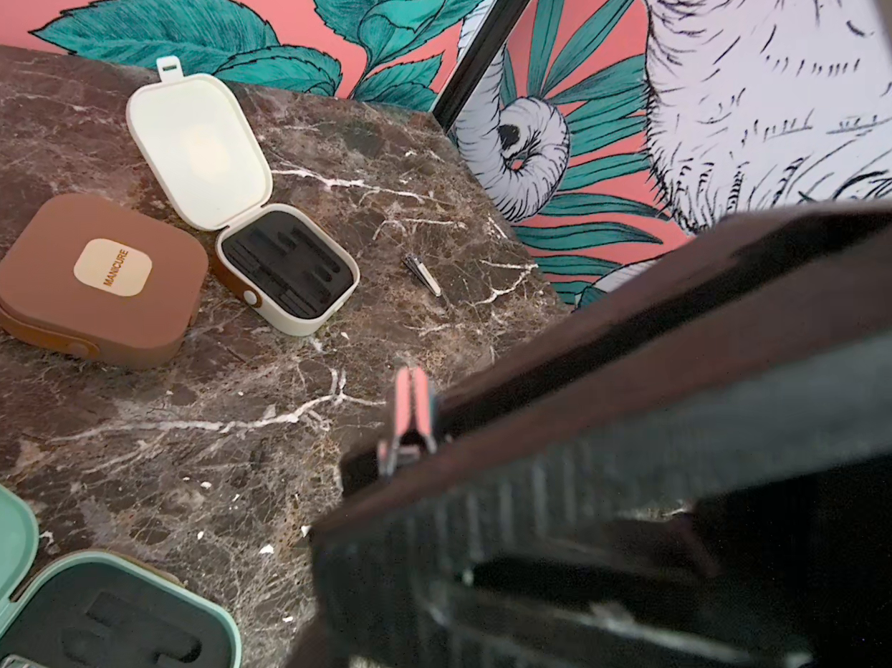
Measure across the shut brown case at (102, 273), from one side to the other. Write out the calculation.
Actual span ~ 10.9 cm
Edge pixels: (70, 354), (128, 210)
Apparent span = sqrt((128 - 70)**2 + (354 - 210)**2) = 155 px
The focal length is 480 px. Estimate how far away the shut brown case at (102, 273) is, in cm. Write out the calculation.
Distance = focal length * actual span / apparent span = 480 * 10.9 / 155 = 33.8 cm
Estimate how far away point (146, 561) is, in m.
0.273
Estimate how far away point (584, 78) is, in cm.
66.7
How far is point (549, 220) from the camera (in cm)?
74.7
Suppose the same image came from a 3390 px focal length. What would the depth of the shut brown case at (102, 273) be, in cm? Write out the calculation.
Distance = focal length * actual span / apparent span = 3390 * 10.9 / 155 = 238.4 cm
